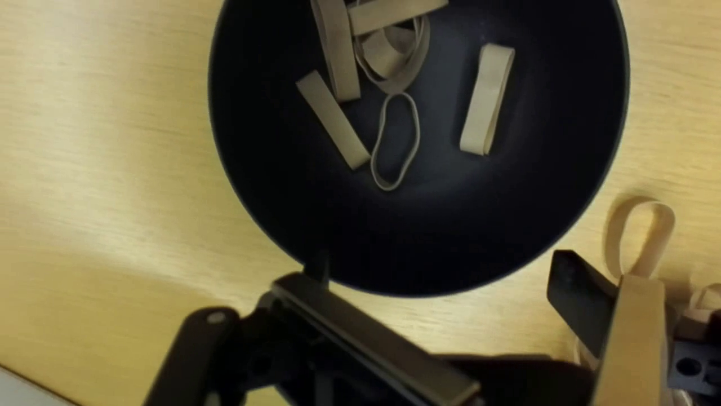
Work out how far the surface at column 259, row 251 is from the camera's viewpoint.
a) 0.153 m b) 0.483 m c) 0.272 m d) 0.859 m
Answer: c) 0.272 m
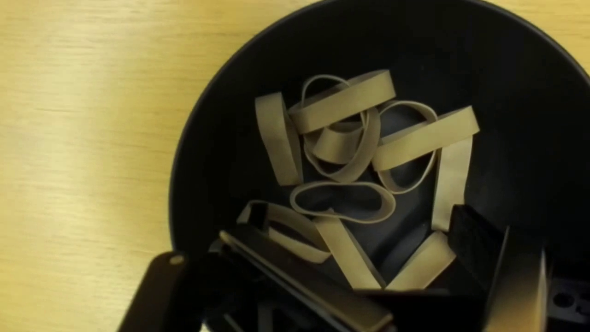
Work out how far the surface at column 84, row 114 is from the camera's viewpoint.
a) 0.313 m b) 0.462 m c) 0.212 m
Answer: c) 0.212 m
